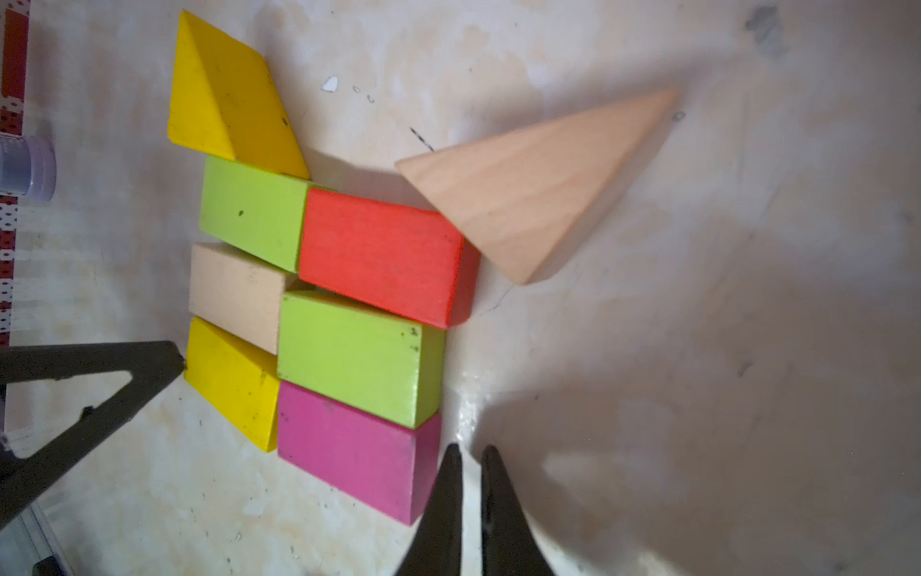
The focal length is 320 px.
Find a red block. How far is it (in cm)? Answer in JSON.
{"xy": [382, 253], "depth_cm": 9.7}
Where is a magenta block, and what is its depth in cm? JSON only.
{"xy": [375, 459], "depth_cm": 10.2}
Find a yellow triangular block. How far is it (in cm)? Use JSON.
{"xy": [228, 118], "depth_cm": 10.5}
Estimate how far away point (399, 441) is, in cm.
9.8
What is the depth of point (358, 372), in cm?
10.4
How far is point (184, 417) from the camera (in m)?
0.177
